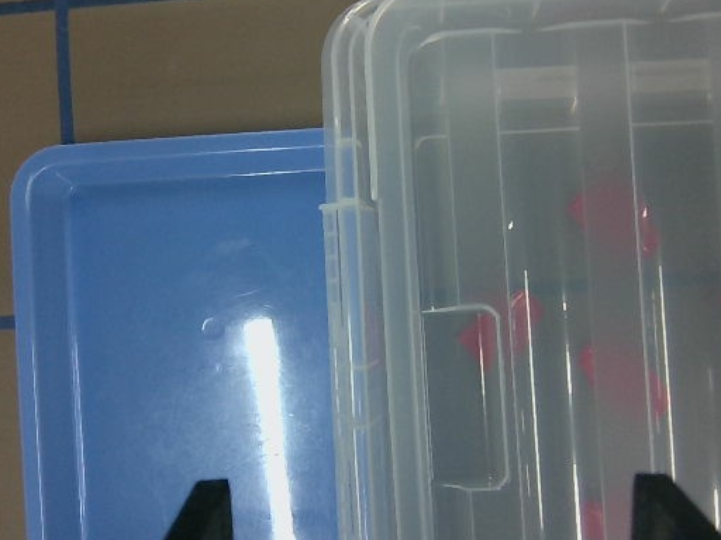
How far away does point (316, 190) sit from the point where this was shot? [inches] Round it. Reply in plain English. I'd estimate 19 inches.
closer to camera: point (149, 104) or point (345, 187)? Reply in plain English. It looks like point (345, 187) is nearer.
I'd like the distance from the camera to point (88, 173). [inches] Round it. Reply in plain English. 19 inches from the camera.
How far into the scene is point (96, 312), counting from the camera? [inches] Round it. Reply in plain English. Its depth is about 19 inches.
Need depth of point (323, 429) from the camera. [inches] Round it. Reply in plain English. Approximately 19 inches.
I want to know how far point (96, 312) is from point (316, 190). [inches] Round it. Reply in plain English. Around 7 inches, point to point.
